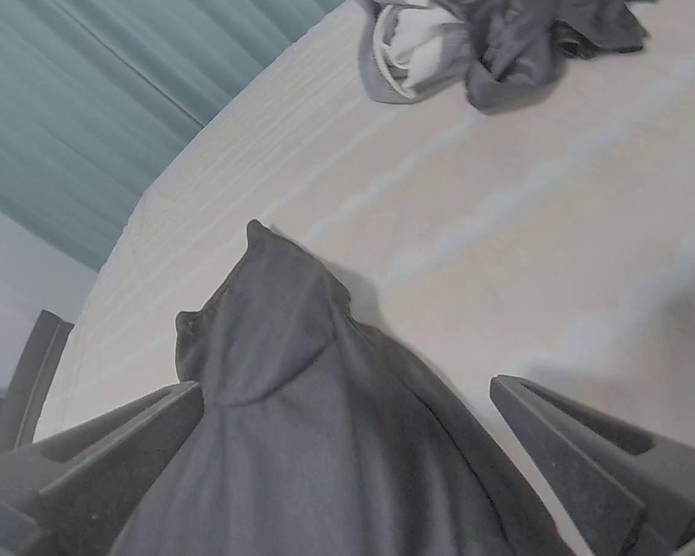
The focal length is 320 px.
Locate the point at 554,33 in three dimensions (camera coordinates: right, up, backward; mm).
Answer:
(134, 147, -141)

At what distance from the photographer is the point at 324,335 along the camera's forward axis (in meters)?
0.17

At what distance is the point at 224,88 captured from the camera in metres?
1.21

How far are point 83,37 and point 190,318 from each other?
1.60 m

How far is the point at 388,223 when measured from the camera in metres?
0.20

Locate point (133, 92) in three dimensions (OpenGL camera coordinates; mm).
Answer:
(-1003, 831, -1125)

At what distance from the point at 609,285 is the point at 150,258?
0.67 meters

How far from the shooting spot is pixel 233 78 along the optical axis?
117.6 cm

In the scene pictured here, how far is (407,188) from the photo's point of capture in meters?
0.20

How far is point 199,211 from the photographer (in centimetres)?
48.6

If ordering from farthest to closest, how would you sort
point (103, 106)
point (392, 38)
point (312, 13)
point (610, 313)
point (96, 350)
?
point (103, 106)
point (312, 13)
point (96, 350)
point (392, 38)
point (610, 313)

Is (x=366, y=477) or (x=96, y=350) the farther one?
(x=96, y=350)

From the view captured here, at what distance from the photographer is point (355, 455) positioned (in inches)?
5.13

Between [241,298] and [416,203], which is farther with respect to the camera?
[241,298]

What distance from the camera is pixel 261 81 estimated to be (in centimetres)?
79.2

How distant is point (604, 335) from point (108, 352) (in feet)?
2.08

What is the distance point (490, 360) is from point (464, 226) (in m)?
0.07

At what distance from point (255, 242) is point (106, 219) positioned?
202.8cm

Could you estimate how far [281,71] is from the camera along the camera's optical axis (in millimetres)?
690

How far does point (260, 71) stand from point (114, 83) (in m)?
0.71

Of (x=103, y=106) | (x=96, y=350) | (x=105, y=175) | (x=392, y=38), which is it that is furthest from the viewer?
(x=105, y=175)

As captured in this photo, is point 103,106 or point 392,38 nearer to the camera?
point 392,38

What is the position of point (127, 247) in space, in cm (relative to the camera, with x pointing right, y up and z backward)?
(-66.7, 7.2, -83.3)
